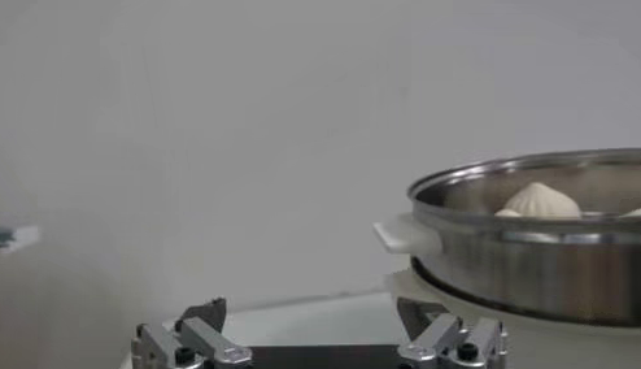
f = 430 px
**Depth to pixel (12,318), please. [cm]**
70.7 cm.

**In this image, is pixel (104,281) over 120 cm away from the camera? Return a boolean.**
False

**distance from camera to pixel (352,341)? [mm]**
579 mm.

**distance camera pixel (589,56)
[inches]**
26.9 in.

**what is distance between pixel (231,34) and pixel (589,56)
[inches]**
21.6 in.

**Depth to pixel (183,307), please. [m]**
0.720 m.

